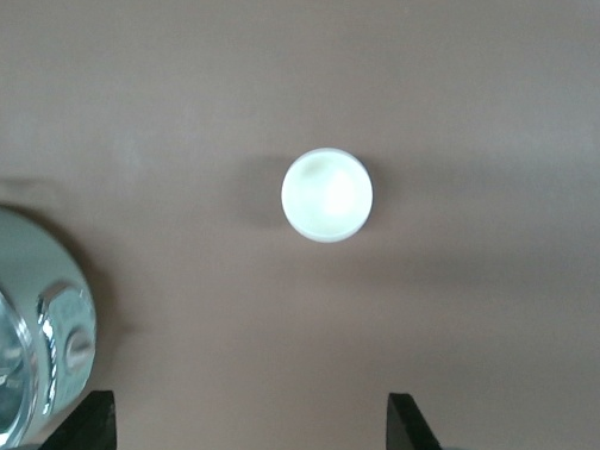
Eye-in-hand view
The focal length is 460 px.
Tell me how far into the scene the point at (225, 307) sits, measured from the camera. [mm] 489 millimeters.
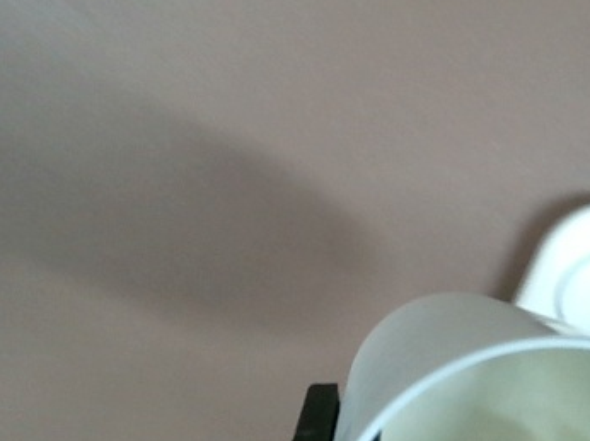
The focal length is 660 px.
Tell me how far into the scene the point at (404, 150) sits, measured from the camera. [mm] 258 millimeters.
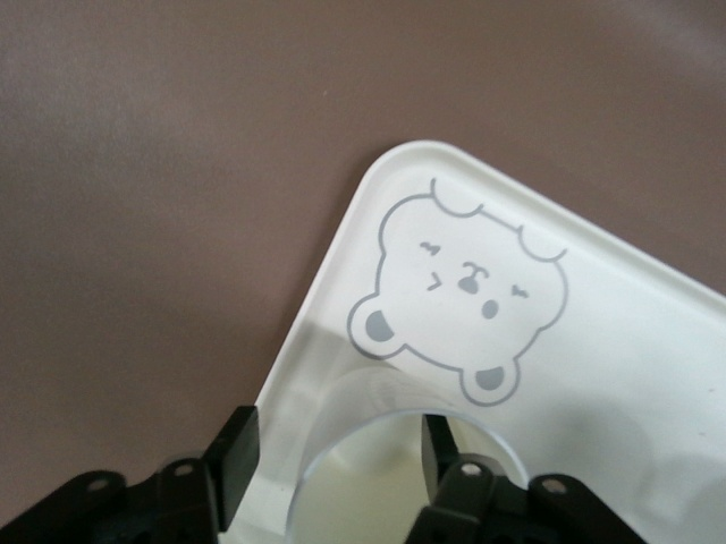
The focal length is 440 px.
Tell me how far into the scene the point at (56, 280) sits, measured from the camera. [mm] 185 millimeters.
